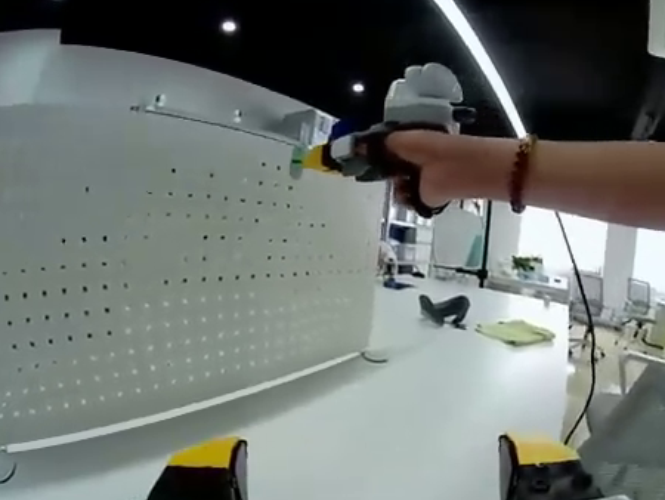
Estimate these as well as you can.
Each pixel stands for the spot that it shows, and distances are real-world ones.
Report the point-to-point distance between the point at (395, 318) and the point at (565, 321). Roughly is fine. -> 32 inches
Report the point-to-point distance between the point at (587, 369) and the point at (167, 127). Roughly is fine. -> 137 inches
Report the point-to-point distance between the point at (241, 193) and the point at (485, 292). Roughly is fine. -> 67 inches
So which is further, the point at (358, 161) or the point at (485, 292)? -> the point at (485, 292)
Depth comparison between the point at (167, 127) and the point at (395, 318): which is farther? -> the point at (395, 318)
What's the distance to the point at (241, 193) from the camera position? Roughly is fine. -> 16 inches
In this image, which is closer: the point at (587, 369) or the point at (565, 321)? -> the point at (565, 321)
